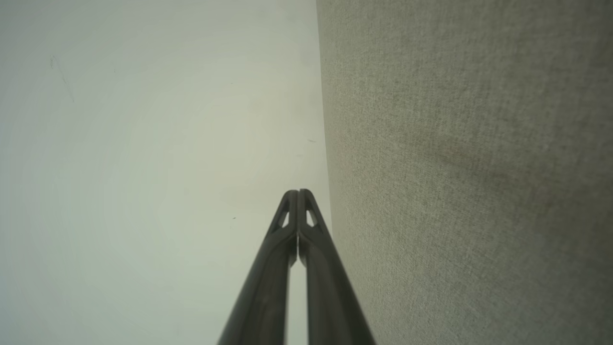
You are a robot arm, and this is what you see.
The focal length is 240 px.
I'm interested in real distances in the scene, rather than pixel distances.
<question>Quick check: how far is the spot at x=486, y=240 from the spot at x=295, y=183? Round it. Reply in plain English.</question>
<answer>Roughly 51 cm.</answer>
<question>Is the distance from the camera to the spot at x=46, y=207 greater than the distance to the spot at x=486, y=240? True or false?</question>
<answer>True.</answer>
<question>i need the depth for the spot at x=110, y=169
Round it. Reply in plain English.</question>
<answer>Close to 51 cm.</answer>
<question>I'd like to know the distance between the spot at x=46, y=207 and the spot at x=115, y=271. Round it. Reply in plain English.</question>
<answer>I get 24 cm.</answer>
<question>From where the camera is, is the spot at x=115, y=271 the more distant one compared to the spot at x=241, y=136? True or false?</question>
<answer>True.</answer>
<question>How far back from the lens is the spot at x=73, y=102? Round it. Reply in plain English.</question>
<answer>44 cm, roughly.</answer>
<question>In this picture, how far from the camera is the spot at x=295, y=183? Round it. Reply in plain English.</question>
<answer>Maybe 61 cm.</answer>
<question>need distance the spot at x=73, y=102 to the spot at x=241, y=136
Round it. Reply in plain English.</question>
<answer>I get 33 cm.</answer>
